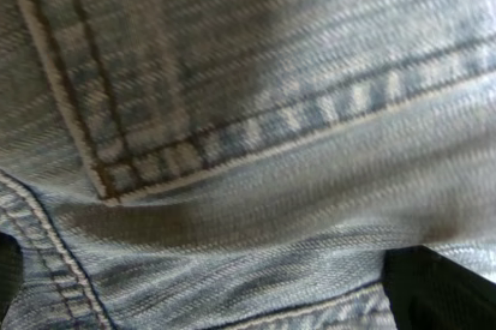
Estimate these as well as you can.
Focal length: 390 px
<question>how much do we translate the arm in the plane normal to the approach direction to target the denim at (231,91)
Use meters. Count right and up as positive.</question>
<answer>(+0.007, +0.043)</answer>
